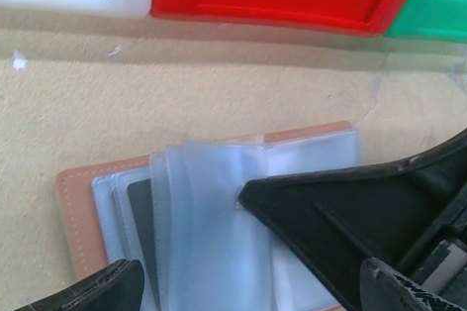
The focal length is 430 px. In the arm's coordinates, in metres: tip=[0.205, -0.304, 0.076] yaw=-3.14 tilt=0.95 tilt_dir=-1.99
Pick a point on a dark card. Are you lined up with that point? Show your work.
Dark card: pixel (140, 215)
Spot straight below the gripper: (193, 251)
Gap right in the picture ≈ -0.025 m
Gap up in the picture ≈ 0.017 m
Picture right, in the arm's axes = (cos(yaw), sin(yaw)) = (cos(-3.14), sin(-3.14)) = (-1.000, -0.002)
Picture up, in the arm's axes = (-sin(yaw), cos(yaw)) = (0.002, -1.000)
Move = gap right × picture right + gap up × picture up = -0.025 × (-1.000, -0.002) + 0.017 × (0.002, -1.000) = (0.025, -0.017) m
Goal = tip + move = (0.205, -0.304) + (0.025, -0.017) = (0.230, -0.321) m
Distance to move = √(0.025² + (-0.017)²) = 0.030 m
Lined up (within 0.02 m)? 0.030 ≥ 0.02, so no
